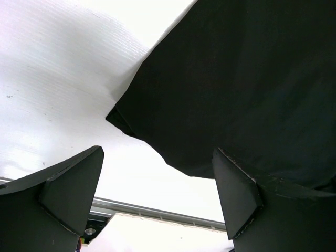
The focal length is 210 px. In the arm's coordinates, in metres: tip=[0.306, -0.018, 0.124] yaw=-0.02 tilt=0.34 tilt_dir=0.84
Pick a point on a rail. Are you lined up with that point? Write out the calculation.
Rail: pixel (157, 211)
Going straight down, the gripper lands at: (138, 86)
Gap right in the image: about 0.017 m
Gap up in the image: about -0.277 m
Image right, in the arm's axes = (cos(yaw), sin(yaw)) = (cos(-0.02), sin(-0.02)) = (1.000, -0.020)
Image up, in the arm's axes = (-sin(yaw), cos(yaw)) = (0.020, 1.000)
Move = gap right * image right + gap up * image up = 0.017 * (1.000, -0.020) + (-0.277) * (0.020, 1.000) = (0.011, -0.277) m
Goal = tip + move = (0.306, -0.018) + (0.011, -0.277) = (0.317, -0.295) m
Distance to move = sqrt(0.011^2 + (-0.277)^2) = 0.277 m
Lined up (within 0.02 m)? 0.277 >= 0.02, so no
